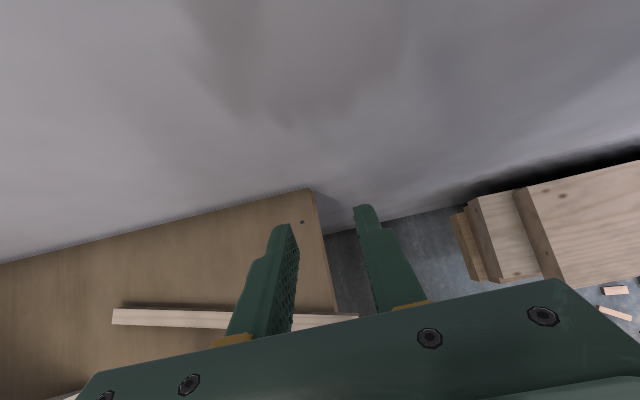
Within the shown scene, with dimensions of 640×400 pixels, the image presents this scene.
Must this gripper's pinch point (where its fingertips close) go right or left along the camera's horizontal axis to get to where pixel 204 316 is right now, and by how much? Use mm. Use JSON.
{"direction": "left", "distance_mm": 164}

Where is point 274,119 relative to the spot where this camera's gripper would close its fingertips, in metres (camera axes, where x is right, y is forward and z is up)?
(-0.038, 0.065, 0.079)

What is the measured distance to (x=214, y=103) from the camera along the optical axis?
0.182 m

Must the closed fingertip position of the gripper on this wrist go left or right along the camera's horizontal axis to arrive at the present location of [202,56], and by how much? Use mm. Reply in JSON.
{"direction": "left", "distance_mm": 63}

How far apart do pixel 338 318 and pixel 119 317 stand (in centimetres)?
32.2

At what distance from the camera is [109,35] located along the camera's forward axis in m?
0.122

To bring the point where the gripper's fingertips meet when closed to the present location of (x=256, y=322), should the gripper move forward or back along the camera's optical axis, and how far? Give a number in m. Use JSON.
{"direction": "back", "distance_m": 0.064}

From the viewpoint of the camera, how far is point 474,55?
191 millimetres

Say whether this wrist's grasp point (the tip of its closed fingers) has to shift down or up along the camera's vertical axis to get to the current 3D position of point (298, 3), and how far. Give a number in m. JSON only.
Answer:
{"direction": "up", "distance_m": 0.105}

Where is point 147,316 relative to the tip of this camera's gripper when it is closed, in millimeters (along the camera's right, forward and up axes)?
(-252, 250, -151)

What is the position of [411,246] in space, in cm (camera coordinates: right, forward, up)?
(38.0, 115.7, -19.3)

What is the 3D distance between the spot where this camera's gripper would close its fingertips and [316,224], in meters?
0.254

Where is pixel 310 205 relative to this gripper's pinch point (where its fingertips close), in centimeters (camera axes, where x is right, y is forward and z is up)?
(-1.7, 26.0, 0.8)

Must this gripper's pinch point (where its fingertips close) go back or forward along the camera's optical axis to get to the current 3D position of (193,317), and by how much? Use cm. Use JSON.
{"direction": "forward", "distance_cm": 23.8}

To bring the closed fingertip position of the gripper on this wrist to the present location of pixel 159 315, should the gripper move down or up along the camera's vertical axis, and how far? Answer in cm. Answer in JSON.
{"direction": "down", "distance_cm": 14.9}

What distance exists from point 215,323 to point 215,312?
0.047 ft

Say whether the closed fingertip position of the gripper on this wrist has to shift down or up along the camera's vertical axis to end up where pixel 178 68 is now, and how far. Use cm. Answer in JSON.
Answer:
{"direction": "up", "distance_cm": 8.6}

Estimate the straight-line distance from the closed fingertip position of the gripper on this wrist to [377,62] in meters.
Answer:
0.112

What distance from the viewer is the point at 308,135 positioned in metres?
0.255
